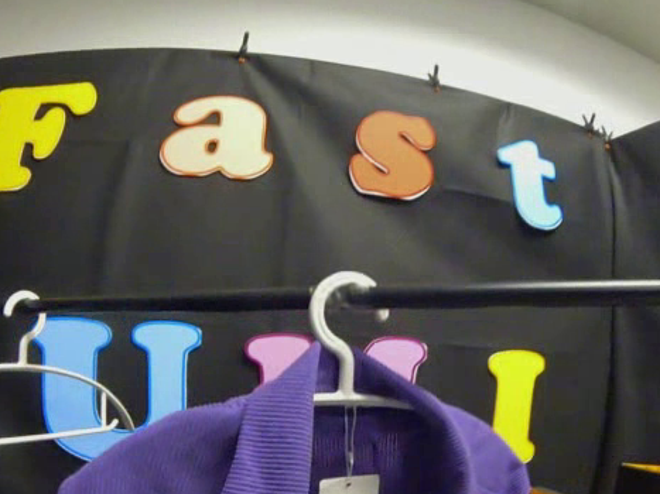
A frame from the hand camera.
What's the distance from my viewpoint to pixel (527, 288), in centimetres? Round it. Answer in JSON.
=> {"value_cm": 26}
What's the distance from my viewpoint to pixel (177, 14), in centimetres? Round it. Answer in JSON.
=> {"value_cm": 149}
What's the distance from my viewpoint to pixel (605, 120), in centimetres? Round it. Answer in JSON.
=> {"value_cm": 126}
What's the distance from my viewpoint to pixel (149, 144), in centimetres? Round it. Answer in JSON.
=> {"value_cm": 88}
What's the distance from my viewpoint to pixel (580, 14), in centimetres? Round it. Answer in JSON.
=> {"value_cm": 187}
